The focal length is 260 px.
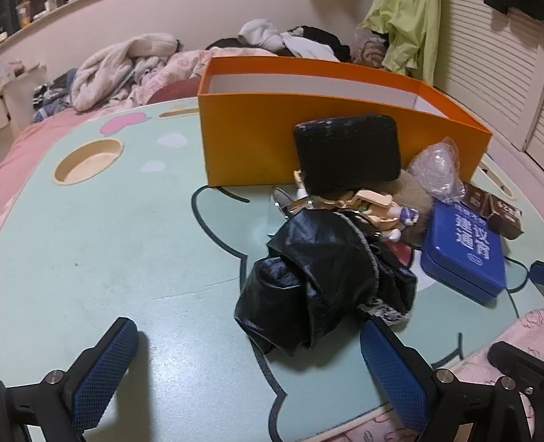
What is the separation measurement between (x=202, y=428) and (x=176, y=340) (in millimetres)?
42

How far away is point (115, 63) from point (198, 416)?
1.20m

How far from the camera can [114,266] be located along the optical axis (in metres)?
0.13

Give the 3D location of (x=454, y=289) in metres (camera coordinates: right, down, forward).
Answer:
(0.113, 0.039, 0.130)

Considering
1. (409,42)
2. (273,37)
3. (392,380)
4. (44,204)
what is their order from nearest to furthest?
(392,380) → (44,204) → (409,42) → (273,37)

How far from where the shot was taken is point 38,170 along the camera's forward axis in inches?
7.61

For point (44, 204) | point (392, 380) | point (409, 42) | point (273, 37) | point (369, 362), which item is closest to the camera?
point (392, 380)

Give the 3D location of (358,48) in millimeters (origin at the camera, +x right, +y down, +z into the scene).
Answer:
(416, -803, 989)

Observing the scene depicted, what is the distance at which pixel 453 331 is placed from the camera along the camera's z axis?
0.365 feet

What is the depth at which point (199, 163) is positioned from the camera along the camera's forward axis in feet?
0.65

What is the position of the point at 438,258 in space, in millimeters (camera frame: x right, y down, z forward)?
(94, 19, 126)

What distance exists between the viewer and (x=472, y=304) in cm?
12.3

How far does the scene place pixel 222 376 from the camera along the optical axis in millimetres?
94

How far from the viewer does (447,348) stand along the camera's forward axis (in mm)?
104

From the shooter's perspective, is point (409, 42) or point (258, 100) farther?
point (409, 42)

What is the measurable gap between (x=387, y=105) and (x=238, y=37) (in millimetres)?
1002

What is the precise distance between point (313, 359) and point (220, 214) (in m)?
0.10

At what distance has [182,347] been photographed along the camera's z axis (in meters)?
0.10

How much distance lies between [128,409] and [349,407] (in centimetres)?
9.3

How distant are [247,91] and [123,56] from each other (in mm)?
1009

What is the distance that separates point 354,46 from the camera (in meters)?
1.01

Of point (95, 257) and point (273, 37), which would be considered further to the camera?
point (273, 37)

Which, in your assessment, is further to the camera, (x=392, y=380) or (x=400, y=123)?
(x=400, y=123)
